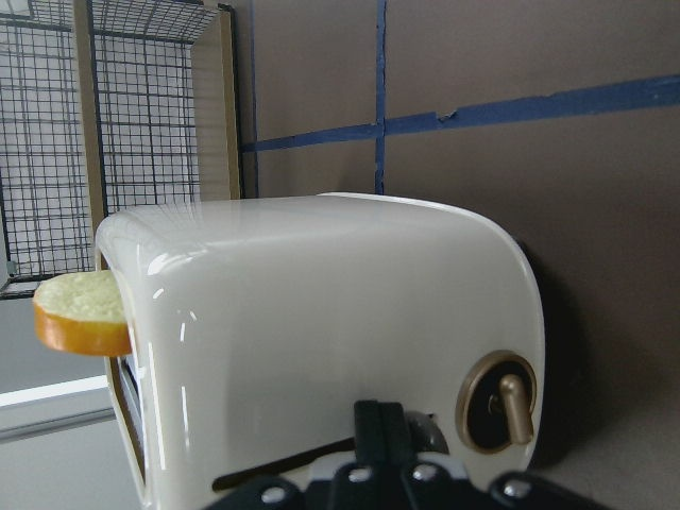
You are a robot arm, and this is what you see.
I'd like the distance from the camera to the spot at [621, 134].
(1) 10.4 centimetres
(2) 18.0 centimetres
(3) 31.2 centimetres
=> (2)
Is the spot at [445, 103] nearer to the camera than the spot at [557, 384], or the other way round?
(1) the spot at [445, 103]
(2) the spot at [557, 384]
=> (2)
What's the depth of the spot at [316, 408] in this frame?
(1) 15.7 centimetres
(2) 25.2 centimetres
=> (1)
